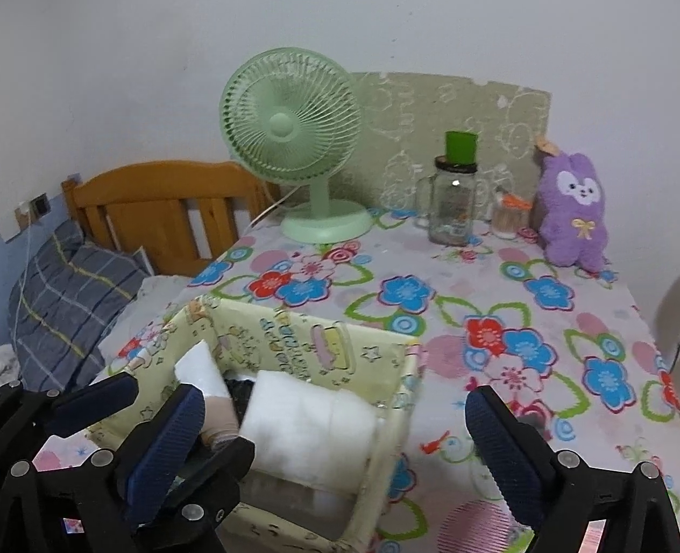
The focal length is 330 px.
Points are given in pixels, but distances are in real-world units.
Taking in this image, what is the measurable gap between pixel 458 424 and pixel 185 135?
0.847 m

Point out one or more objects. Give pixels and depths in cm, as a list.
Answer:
- white folded towel (315, 427): 19.1 cm
- pale yellow cartoon-print fabric box (391, 411): 17.8 cm
- green desk fan (294, 137): 43.4 cm
- purple plush (574, 212): 45.0 cm

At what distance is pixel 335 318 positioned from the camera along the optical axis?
0.400 meters

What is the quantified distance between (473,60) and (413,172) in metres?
0.264

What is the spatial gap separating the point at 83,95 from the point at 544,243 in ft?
4.454

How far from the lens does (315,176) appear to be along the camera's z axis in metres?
0.498

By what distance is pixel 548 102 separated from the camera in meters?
0.468

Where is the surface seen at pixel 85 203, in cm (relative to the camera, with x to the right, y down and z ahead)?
(-94.5, -28.8, 94.8)

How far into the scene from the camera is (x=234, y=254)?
1.813 feet

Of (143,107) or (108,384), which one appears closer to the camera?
(108,384)

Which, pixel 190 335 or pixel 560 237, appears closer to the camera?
pixel 190 335

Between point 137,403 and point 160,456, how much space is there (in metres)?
0.176

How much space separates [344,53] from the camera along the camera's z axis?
542 millimetres

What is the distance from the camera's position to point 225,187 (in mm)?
742

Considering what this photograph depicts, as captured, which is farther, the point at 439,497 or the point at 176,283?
the point at 176,283

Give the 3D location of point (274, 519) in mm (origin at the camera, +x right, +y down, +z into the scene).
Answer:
(-31, 115, 125)

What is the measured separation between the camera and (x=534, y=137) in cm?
51.5

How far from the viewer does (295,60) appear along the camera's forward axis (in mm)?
380
